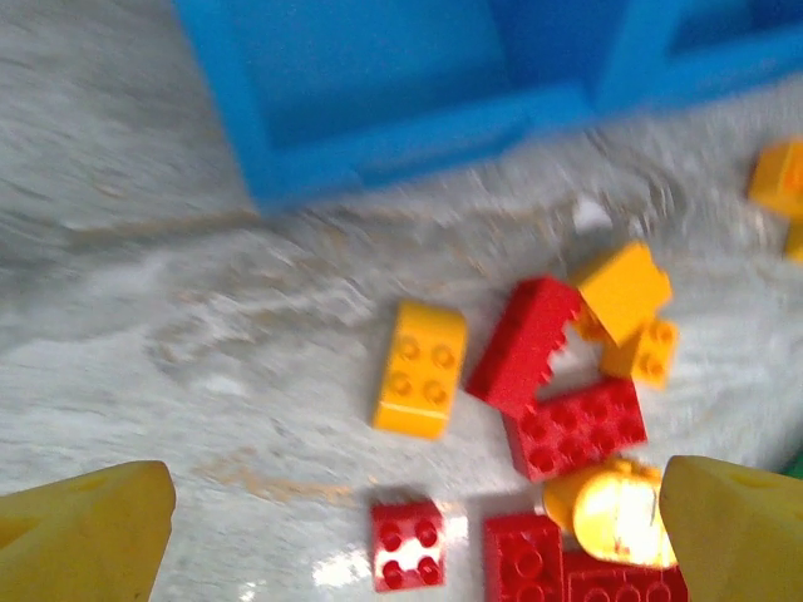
longest side of the orange brick located at (423,366): 6.0 cm
range the orange brick located at (423,366) to the small red brick located at (408,543): 8.0 cm
width of the orange brick located at (423,366) in scene: 3.5 cm
